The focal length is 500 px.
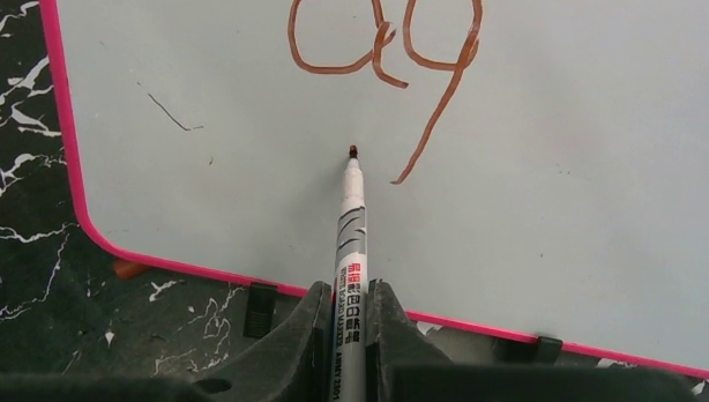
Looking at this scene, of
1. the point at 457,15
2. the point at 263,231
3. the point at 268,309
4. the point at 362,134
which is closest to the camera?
the point at 457,15

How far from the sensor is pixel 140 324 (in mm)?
265

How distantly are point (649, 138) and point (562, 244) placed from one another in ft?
0.192

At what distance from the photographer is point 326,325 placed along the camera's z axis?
0.112 meters

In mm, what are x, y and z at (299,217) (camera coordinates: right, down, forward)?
(-24, 8, 226)

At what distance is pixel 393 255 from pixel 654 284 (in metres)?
0.127

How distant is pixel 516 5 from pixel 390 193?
0.087 m

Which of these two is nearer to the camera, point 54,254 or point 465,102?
point 465,102

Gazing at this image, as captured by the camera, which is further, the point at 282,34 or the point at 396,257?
the point at 396,257

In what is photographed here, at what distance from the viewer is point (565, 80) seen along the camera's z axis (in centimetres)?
18.0

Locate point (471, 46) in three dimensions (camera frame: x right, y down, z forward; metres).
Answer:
(0.041, -0.054, 0.176)

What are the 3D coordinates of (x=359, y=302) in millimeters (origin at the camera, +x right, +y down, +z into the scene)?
(1, 28, 135)

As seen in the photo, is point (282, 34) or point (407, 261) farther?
point (407, 261)

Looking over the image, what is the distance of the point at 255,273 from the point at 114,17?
0.409 feet

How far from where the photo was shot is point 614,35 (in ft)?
0.555

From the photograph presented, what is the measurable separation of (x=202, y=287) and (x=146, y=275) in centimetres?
3.0

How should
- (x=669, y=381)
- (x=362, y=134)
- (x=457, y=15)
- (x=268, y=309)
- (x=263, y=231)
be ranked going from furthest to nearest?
(x=268, y=309) > (x=263, y=231) > (x=362, y=134) > (x=457, y=15) > (x=669, y=381)

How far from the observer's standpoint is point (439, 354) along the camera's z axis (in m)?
0.088

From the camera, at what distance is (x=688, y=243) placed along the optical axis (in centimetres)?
21.5

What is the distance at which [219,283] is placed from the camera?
10.83 inches

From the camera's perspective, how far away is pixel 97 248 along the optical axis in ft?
0.890

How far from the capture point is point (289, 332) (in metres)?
0.101

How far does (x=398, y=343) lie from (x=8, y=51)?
30.1cm
